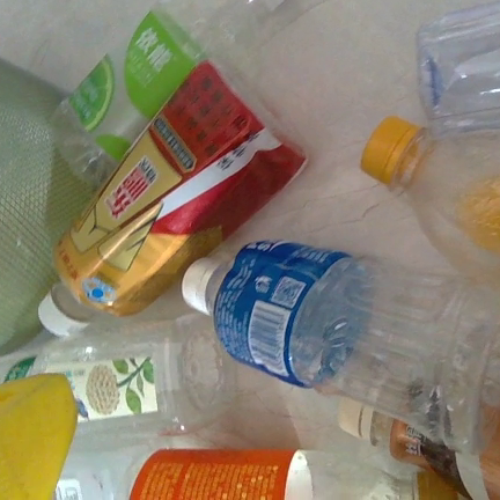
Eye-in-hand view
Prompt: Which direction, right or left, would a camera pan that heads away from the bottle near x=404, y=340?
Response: left

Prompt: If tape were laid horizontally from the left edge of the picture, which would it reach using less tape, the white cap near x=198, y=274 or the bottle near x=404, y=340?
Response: the white cap

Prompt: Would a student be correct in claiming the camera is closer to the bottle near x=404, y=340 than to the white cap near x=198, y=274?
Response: yes

